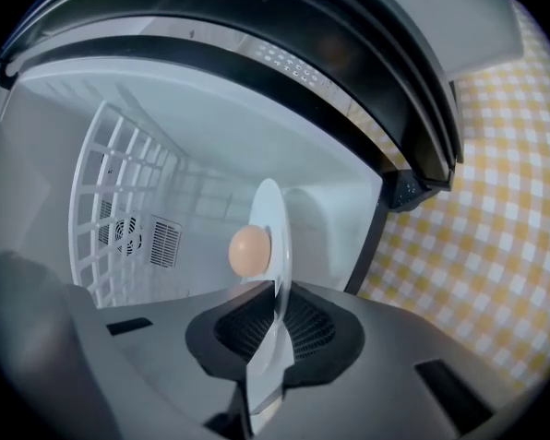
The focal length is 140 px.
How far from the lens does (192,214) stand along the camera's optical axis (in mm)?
232

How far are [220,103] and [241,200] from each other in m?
0.20

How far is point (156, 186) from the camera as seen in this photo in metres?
0.20

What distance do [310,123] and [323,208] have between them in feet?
0.23

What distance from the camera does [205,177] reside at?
0.22 m

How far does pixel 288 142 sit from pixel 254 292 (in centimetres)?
9.8

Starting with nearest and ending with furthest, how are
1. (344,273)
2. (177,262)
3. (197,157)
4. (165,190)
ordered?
(344,273)
(197,157)
(165,190)
(177,262)

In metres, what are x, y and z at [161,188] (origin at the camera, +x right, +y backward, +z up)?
(-0.199, -0.203, 0.054)

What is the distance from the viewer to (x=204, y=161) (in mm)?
195

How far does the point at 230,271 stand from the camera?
268mm

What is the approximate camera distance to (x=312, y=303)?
0.07 metres

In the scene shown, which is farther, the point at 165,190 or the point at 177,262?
the point at 177,262

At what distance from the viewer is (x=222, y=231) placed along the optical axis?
0.25 m

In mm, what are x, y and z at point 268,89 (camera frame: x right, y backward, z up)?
(-4, -50, 61)

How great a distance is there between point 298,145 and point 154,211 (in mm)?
268

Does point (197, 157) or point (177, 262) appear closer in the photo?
point (197, 157)

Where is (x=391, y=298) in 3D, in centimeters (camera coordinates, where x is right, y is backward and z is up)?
(10.3, -9.2, -7.1)

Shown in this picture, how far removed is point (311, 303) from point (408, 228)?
0.353 ft

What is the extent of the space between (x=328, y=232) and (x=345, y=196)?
0.03 meters

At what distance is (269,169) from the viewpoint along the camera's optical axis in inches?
5.36

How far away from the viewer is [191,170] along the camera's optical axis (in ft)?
0.70

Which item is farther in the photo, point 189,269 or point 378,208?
point 189,269

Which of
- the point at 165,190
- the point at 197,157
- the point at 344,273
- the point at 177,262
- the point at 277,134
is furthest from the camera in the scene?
the point at 177,262
